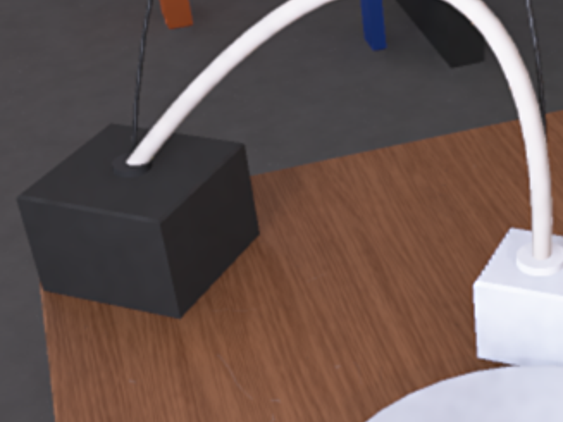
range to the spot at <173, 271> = 0.810 metres
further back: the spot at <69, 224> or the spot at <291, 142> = The spot at <291, 142>
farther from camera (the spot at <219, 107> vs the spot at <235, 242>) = The spot at <219, 107>
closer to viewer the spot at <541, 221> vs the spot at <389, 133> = The spot at <541, 221>
